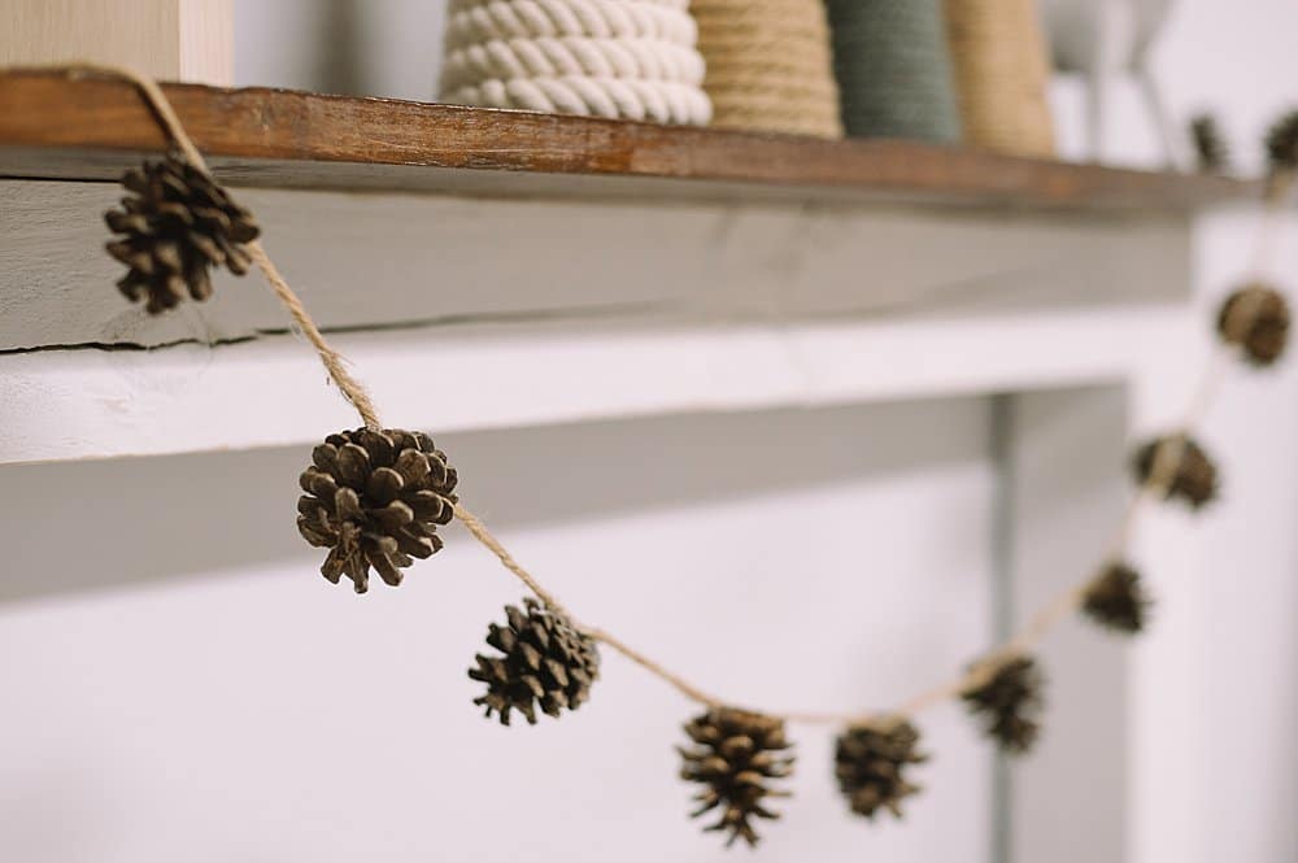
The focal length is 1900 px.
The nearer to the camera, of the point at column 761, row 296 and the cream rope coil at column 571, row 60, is the cream rope coil at column 571, row 60.
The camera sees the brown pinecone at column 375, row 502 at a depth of 567 mm.
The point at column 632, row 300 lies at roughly 772 mm from the camera.
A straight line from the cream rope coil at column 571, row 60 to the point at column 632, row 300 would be 150 mm long.
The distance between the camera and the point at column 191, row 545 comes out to 724 mm.
